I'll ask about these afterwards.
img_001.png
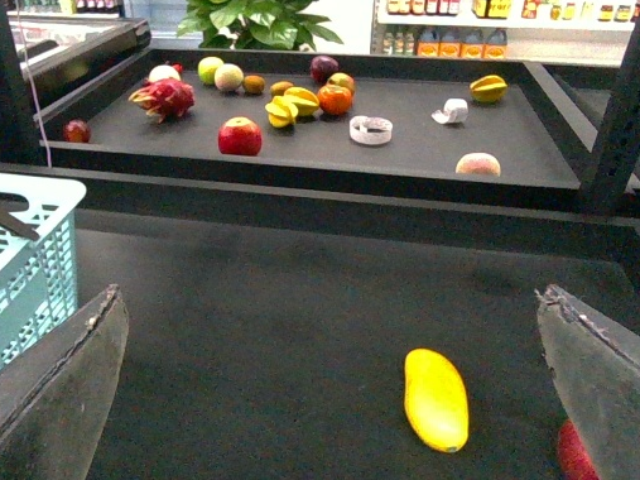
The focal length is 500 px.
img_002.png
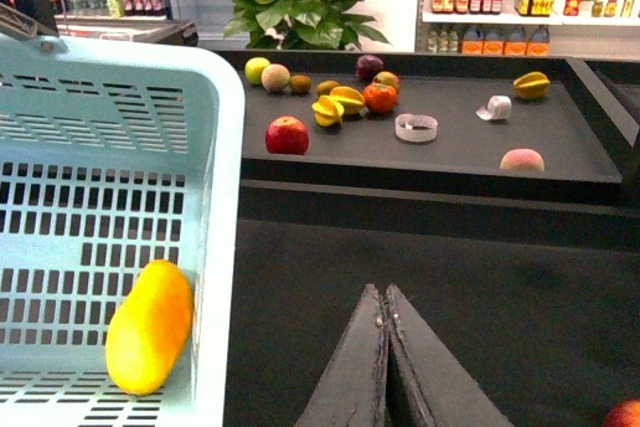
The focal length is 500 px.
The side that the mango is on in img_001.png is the right.
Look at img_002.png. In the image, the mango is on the left.
